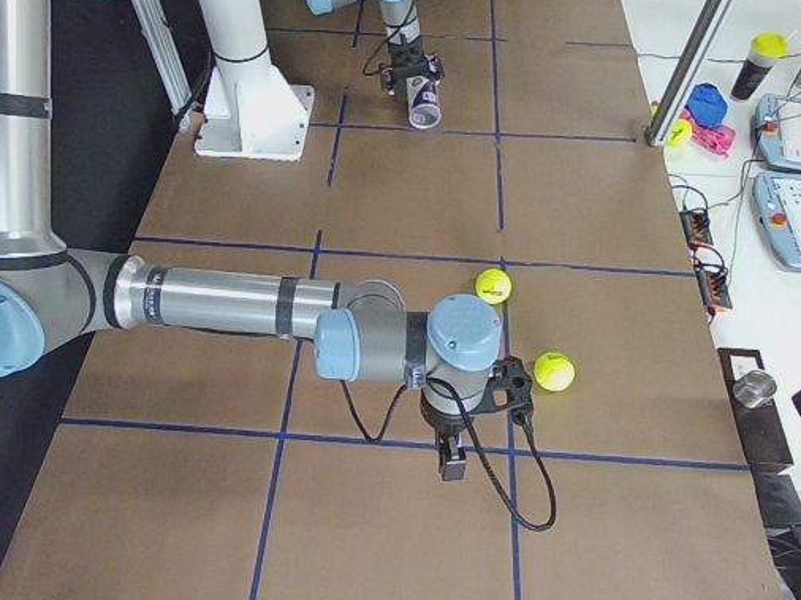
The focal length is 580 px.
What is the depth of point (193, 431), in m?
1.029
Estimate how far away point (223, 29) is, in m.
1.209
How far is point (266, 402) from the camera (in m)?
1.058
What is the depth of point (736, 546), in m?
0.920
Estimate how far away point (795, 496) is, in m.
1.035
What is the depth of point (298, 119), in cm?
145.9
